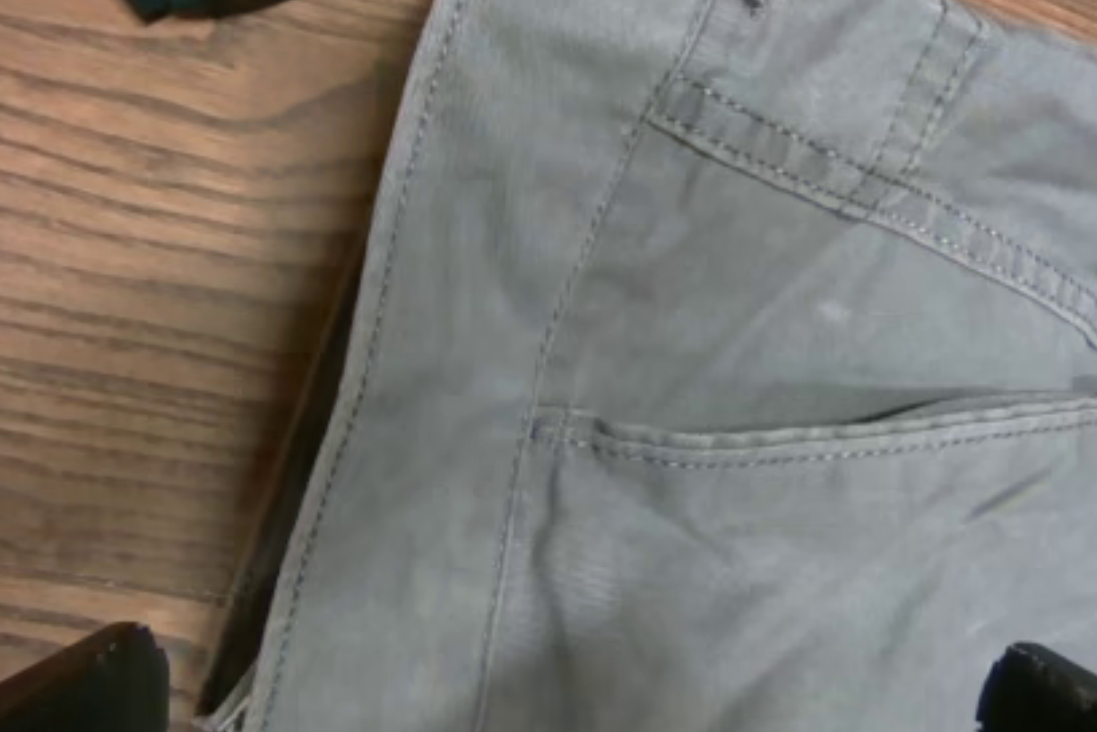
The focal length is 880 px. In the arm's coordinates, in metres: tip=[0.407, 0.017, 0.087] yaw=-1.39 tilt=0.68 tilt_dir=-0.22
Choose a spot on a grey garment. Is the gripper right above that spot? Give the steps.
Grey garment: pixel (896, 335)
Going straight down, the gripper lands at: (445, 592)
Error right in the image ≈ 0.114 m
Error up in the image ≈ 0.062 m
Image right, in the arm's axes = (cos(yaw), sin(yaw)) = (cos(-1.39), sin(-1.39)) = (0.180, -0.984)
Image up, in the arm's axes = (-sin(yaw), cos(yaw)) = (0.984, 0.180)
Move = error right × image right + error up × image up = 0.114 × (0.180, -0.984) + 0.062 × (0.984, 0.180) = (0.082, -0.101) m
New position = tip + move = (0.407, 0.017) + (0.082, -0.101) = (0.489, -0.084) m
Length of the move = √(0.082² + (-0.101)²) = 0.130 m
Lined up (within 0.02 m)? 0.130 ≥ 0.02, so no
